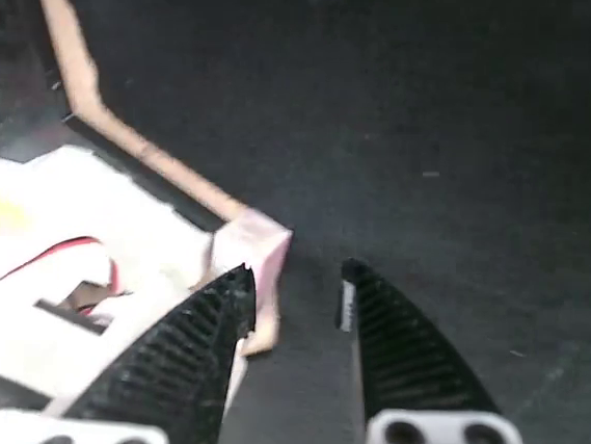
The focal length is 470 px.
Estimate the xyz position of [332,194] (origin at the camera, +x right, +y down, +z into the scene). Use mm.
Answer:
(10, -7, 129)

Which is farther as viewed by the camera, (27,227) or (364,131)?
(27,227)

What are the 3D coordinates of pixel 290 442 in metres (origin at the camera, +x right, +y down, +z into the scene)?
(-0.002, 0.101, 0.219)

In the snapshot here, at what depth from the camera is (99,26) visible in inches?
4.73

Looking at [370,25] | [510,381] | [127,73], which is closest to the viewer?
[370,25]

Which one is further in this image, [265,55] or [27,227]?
[27,227]

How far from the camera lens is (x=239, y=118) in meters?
0.123

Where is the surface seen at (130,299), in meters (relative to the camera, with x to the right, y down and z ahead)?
(-0.054, 0.025, 0.153)

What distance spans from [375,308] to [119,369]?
5.8 cm

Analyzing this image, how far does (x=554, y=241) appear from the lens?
118 millimetres

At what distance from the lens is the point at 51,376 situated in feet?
0.431

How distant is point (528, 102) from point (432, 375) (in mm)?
60

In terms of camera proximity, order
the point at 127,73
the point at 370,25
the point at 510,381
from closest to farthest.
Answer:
the point at 370,25 < the point at 127,73 < the point at 510,381

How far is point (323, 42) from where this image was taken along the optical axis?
0.105 metres

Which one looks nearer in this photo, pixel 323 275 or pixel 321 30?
pixel 321 30

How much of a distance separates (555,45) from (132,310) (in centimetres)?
13.2

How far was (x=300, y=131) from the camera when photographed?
0.394 feet

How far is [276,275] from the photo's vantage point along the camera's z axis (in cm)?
15.3

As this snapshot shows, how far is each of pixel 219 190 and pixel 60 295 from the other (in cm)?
6.6

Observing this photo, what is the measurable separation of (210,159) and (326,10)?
54mm

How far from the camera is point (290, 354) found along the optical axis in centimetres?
17.8

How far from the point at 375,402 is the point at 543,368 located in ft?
0.276

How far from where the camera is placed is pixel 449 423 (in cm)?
7.9
